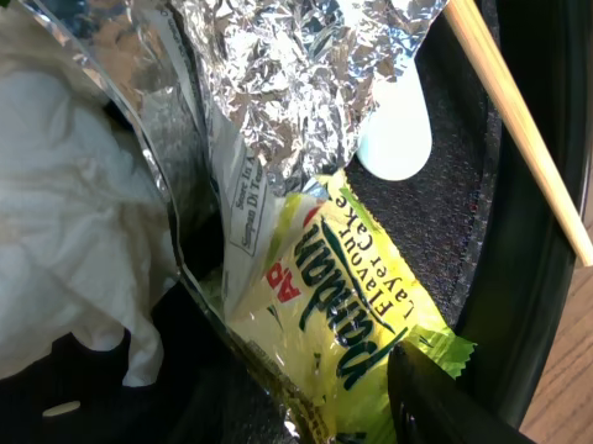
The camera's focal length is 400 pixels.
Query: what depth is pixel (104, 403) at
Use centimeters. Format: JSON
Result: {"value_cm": 9.0}
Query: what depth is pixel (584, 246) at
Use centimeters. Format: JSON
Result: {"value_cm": 10.3}
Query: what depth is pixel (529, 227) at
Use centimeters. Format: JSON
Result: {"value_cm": 11.3}
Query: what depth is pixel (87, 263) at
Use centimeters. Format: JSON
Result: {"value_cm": 6.8}
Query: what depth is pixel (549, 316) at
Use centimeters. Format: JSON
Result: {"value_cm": 10.4}
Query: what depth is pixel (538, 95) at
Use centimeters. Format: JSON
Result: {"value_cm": 11.6}
